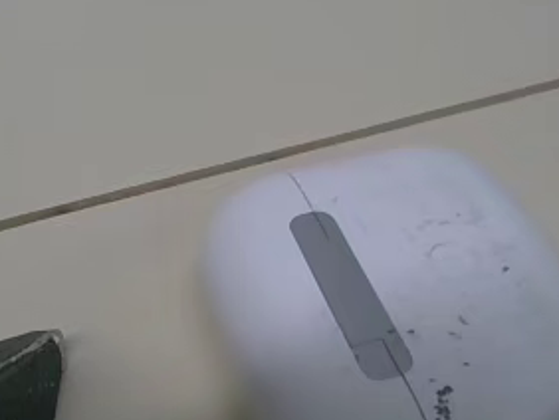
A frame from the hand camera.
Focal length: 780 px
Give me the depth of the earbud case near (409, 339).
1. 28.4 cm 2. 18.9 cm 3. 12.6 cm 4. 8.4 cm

4

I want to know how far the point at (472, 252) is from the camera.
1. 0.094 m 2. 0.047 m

1

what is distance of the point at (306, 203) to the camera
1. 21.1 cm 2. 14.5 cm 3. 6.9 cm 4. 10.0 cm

4

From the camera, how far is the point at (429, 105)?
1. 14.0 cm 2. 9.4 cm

1

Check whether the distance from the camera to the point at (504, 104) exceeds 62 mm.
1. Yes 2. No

1

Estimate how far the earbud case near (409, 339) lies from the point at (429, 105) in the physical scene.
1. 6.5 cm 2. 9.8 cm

1

